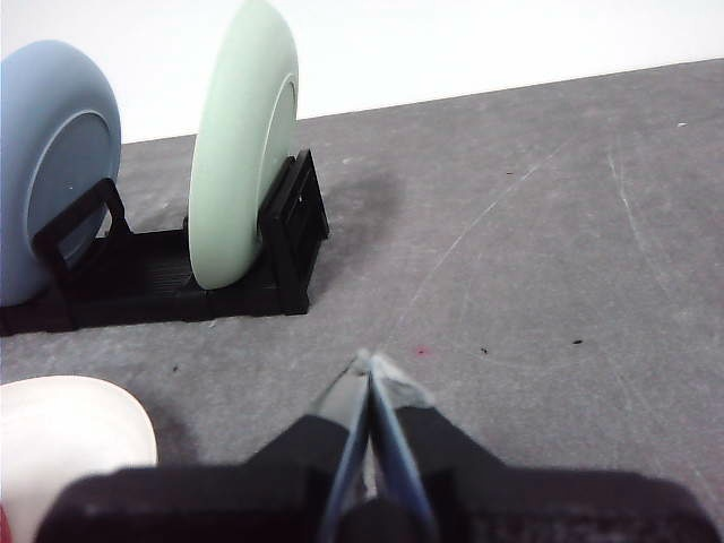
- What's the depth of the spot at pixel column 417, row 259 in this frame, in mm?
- Approximately 396 mm.
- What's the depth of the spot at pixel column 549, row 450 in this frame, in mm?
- Approximately 241 mm.
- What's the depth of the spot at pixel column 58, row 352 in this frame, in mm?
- Approximately 365 mm.
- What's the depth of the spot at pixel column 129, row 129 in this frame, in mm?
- Approximately 791 mm.
